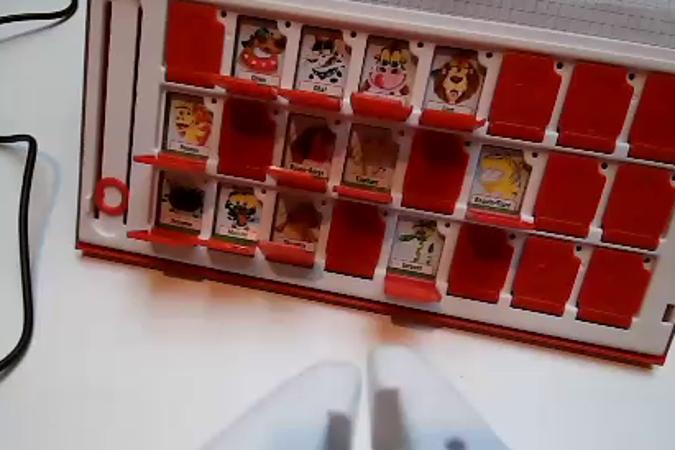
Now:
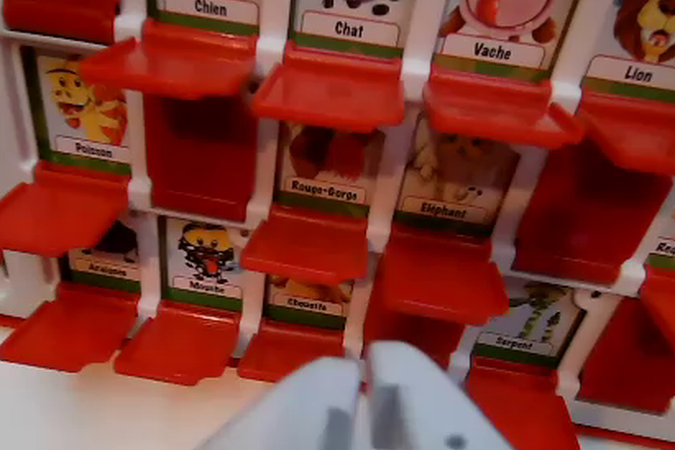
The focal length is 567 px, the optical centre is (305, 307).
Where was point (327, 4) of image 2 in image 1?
[310, 77]
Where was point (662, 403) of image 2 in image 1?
[495, 295]
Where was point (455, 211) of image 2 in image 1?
[373, 180]
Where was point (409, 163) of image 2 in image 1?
[348, 154]
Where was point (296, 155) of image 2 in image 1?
[293, 150]
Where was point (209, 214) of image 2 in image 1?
[246, 176]
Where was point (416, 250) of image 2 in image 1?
[351, 191]
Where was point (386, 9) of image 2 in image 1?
[336, 80]
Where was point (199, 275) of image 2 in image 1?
[234, 225]
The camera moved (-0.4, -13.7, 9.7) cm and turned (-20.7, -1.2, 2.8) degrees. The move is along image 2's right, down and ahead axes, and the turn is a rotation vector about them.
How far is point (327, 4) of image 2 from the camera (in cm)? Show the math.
Match in image 1: (310, 77)
Lens distortion: small
With the camera's turn undone = (310, 77) rotated by (20.7, 1.2, -2.8) degrees = (305, -218)
Disparity in y = -218 − 4 = -222 px
Pixels from centre = -218 − 307 = -525 px
Depth = (focal length × move down − pixels from centre × move ahead) / disparity = (567 × (-13.7) − (-525) × 9.7) / (-222) = (-7767.9 − (-5092.5)) / (-222) = -2675.4 / (-222) = 12.1 cm
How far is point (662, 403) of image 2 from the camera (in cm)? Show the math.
Match in image 1: (495, 295)
Lens distortion: small
With the camera's turn undone = (495, 295) rotated by (20.7, 1.2, -2.8) degrees = (518, 67)
Disparity in y = 67 − 403 = -336 px
Pixels from centre = 67 − 307 = -240 px
Depth = (focal length × move down − pixels from centre × move ahead) / disparity = (567 × (-13.7) − (-240) × 9.7) / (-336) = (-7767.9 − (-2328)) / (-336) = -5439.9 / (-336) = 16.2 cm
